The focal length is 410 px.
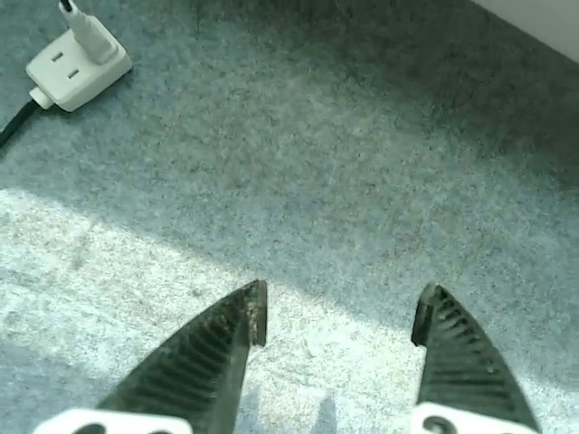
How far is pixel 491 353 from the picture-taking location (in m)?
0.094

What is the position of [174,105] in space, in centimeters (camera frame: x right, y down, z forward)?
(-7.9, -7.1, 25.7)

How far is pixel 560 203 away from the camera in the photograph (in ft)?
1.024

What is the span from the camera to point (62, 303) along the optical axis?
0.779ft

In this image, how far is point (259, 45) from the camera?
0.888 feet

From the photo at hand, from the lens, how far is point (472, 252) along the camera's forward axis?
11.54 inches

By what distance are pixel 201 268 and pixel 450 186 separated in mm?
182

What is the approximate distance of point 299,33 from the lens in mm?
277

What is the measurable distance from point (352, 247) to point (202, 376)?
7.71 inches

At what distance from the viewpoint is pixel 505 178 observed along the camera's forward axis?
30.3cm

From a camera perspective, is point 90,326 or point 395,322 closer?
point 90,326

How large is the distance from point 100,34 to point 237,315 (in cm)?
18.7

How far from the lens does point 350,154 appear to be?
280 millimetres

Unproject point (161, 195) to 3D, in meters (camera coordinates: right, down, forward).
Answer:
(-0.086, -0.014, 0.252)

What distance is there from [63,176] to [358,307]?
20.0 cm

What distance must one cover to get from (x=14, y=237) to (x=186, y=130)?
116 millimetres

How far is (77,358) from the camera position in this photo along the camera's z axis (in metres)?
0.236

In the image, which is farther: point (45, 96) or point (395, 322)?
point (395, 322)

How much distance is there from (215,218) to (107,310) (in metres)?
0.083

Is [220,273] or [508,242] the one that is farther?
[508,242]

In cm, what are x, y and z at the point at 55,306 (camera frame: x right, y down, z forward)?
(-14.1, 5.1, 23.6)
